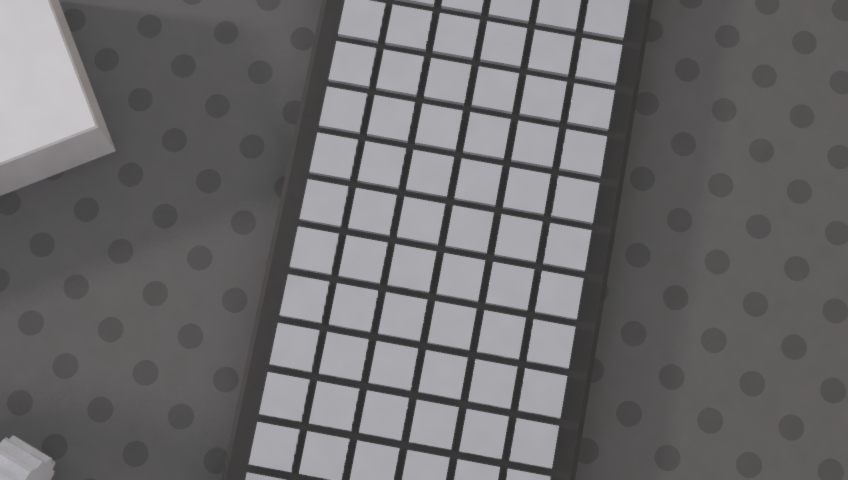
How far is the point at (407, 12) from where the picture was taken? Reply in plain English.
It's roughly 60.1cm from the lens.
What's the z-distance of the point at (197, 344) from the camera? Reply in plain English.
About 59.0cm.
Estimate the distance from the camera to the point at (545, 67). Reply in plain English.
It's about 59.6cm away.
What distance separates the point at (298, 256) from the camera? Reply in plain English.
The depth is 58.0cm.
